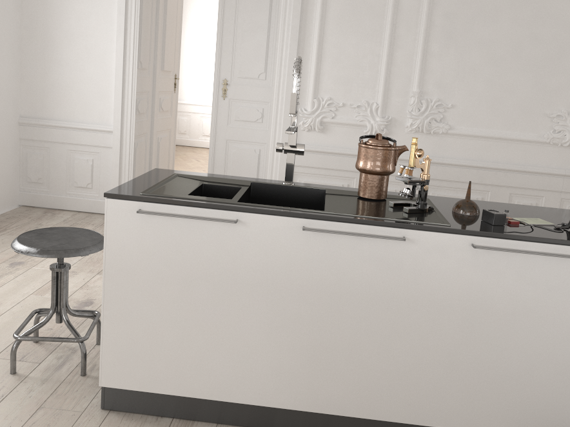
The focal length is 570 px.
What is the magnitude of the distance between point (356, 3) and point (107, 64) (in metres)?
2.22

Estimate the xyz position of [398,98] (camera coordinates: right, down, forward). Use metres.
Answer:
(0.97, -0.98, 4.80)

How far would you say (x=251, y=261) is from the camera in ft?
7.02

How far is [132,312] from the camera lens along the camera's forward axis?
7.31 ft

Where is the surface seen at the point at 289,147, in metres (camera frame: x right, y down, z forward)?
(0.02, -0.30, 2.58)

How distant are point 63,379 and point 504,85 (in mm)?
3977

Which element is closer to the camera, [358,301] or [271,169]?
[358,301]

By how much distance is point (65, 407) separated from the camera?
2330 mm

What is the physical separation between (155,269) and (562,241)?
1493mm

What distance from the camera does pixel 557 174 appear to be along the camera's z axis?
4.79 m

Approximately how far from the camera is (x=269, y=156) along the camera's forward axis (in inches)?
197

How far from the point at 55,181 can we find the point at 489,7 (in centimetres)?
407

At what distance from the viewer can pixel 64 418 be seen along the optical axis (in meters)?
2.26

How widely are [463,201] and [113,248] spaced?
1398 mm

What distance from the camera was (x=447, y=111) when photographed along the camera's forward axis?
189 inches

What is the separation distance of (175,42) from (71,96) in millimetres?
1366

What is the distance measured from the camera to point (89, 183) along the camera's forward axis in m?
5.18

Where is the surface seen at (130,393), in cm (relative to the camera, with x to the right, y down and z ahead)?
(-61, 71, 231)

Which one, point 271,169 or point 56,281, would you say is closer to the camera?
point 56,281

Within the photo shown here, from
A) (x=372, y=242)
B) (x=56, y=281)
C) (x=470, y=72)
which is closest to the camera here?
(x=372, y=242)

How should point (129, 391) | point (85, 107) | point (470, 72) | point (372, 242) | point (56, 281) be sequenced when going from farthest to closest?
point (85, 107) → point (470, 72) → point (56, 281) → point (129, 391) → point (372, 242)

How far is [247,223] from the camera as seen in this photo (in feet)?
6.92

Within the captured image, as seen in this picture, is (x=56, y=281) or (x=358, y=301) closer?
(x=358, y=301)
